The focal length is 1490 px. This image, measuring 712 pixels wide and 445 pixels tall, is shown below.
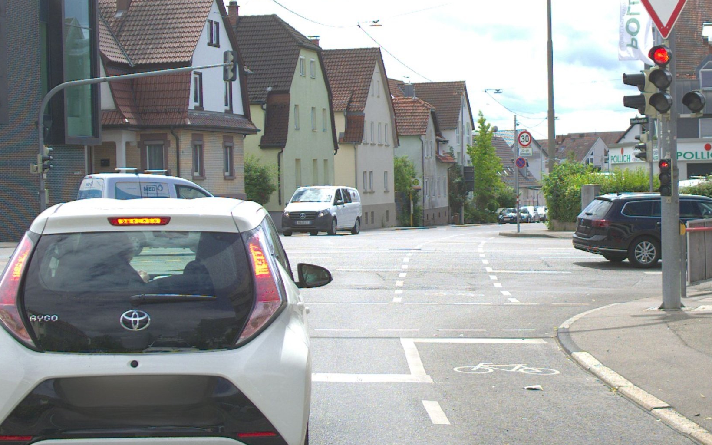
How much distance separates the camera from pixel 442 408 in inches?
417

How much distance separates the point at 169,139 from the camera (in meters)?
64.2

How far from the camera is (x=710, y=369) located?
40.5 feet

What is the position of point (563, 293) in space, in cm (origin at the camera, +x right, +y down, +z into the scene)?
(324, 110, 2324)

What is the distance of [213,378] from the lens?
668cm

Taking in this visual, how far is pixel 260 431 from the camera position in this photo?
21.9 feet

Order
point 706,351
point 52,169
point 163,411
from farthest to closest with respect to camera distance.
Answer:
point 52,169 > point 706,351 > point 163,411

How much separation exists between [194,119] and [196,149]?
141 cm

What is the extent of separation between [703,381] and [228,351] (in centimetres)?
597

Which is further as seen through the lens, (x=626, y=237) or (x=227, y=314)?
(x=626, y=237)

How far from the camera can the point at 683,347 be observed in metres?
13.9

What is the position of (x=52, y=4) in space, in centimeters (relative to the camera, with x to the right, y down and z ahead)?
(-1077, -770, 5270)

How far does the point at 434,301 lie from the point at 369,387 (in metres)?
9.63

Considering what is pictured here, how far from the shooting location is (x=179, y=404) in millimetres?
6707

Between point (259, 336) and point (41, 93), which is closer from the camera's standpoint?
point (259, 336)

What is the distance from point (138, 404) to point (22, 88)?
4506 cm

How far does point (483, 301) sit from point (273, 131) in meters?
56.7

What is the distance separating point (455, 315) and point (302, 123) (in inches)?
2357

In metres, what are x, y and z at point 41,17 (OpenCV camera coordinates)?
(-10.96, -7.10, 51.81)

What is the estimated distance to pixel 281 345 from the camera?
269 inches

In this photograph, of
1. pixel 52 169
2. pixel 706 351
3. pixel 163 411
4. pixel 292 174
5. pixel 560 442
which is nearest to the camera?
pixel 163 411

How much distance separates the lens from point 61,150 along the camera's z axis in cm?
4970
